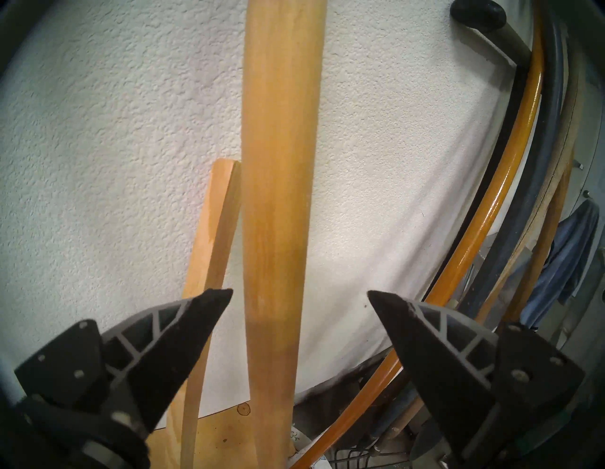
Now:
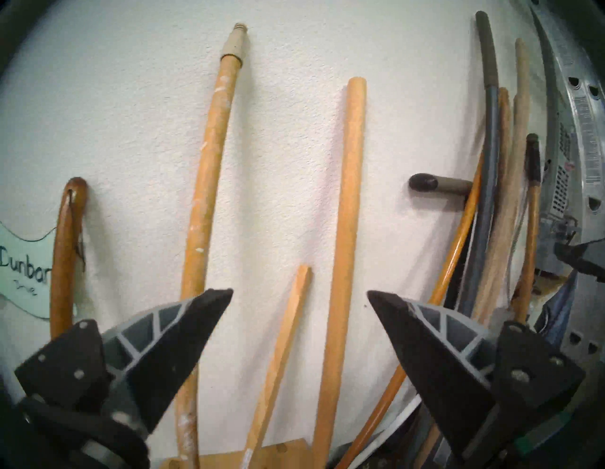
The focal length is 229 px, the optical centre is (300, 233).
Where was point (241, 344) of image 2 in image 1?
hidden
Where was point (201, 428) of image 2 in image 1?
hidden
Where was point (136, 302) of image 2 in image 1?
out of view
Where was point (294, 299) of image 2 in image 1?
[202, 243]
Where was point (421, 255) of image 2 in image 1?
[449, 152]
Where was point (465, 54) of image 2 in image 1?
out of view
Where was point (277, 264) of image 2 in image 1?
[156, 158]
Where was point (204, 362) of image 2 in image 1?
hidden
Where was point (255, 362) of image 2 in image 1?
hidden
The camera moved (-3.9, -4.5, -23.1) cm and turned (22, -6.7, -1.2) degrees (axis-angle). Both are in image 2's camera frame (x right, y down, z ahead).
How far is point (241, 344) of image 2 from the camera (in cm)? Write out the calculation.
Match in image 1: hidden, so can't triangulate
Depth ≈ 40.6 cm
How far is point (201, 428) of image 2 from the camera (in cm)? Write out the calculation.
Match in image 1: hidden, so can't triangulate
Depth ≈ 42.5 cm
